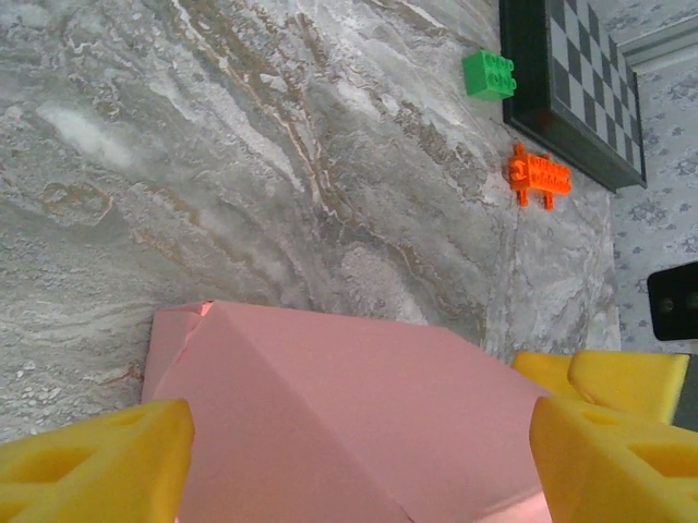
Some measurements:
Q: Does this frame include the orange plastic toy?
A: yes
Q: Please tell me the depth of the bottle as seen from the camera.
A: not in frame
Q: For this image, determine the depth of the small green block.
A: 34.9 cm
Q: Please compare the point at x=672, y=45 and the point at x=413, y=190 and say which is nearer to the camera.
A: the point at x=413, y=190
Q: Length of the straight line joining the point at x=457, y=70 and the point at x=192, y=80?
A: 23.9 cm
